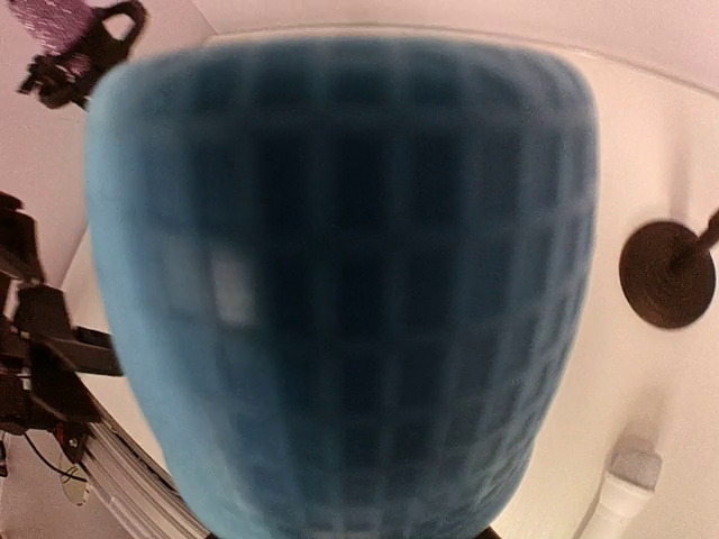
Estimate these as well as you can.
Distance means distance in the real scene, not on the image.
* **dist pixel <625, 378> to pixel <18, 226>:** 480 mm.
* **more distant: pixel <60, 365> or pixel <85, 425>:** Pixel <85, 425>.
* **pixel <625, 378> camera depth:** 278 mm.
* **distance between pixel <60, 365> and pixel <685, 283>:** 461 mm.
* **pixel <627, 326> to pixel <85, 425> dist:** 691 mm.
